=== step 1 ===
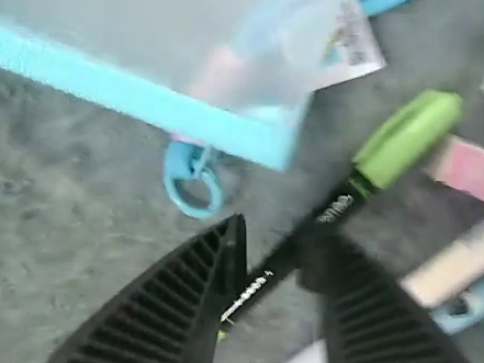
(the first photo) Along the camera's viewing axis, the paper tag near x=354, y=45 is 6.7 in out.
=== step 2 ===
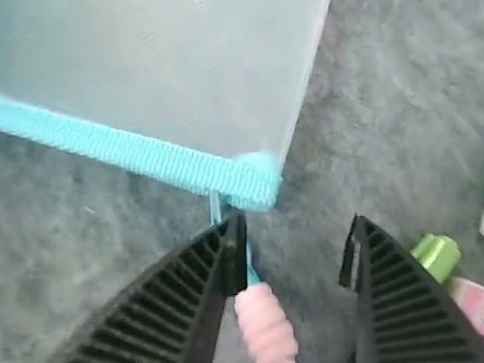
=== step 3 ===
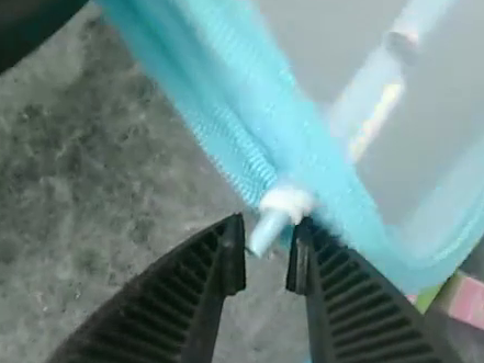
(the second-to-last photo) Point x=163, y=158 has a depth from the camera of 5.8 in.
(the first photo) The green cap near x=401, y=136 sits 6.6 in from the camera.
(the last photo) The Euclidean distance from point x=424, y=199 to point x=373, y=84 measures 2.0 in.
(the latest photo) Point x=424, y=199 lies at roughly 7.6 in from the camera.
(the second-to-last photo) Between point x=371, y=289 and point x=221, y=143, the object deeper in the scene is point x=221, y=143.
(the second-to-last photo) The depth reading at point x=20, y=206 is 6.9 in.
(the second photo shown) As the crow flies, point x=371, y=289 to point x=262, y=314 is 2.5 in.
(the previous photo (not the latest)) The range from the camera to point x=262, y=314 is 6.3 in.
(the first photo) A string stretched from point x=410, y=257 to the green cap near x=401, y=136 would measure 1.9 in.
